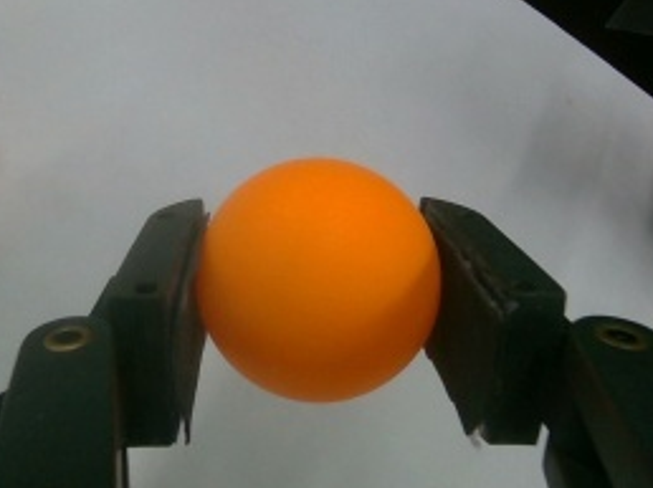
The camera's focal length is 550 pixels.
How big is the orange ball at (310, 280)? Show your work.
Actual size ≈ 3.5 cm
Edge pixels: (196, 280), (439, 280)
Size in pixels = 439 − 196 = 243 px
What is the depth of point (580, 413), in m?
0.063
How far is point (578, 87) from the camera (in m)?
0.381
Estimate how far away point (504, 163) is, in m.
0.307
